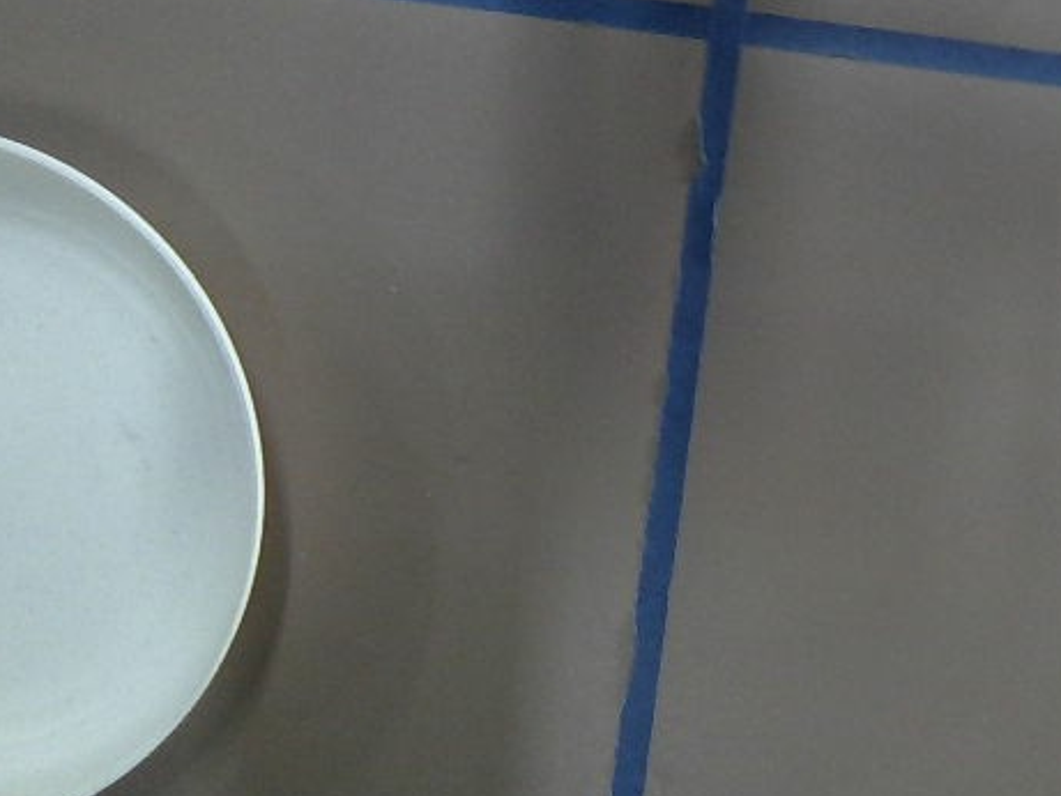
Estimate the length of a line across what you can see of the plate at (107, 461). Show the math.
Actual size ≈ 17.1 cm
Edge pixels: (107, 192), (107, 785)
Size in pixels = 785 − 192 = 593 px
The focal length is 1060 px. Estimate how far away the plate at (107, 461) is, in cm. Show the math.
Distance from the camera = focal length × actual size / size in pixels = 1060 × 17.1 / 593 = 30.6 cm
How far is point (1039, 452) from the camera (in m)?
0.321
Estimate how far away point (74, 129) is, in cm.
31.9
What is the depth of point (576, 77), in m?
0.317
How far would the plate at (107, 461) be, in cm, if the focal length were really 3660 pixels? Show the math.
Distance from the camera = focal length × actual size / size in pixels = 3660 × 17.1 / 593 = 105.5 cm
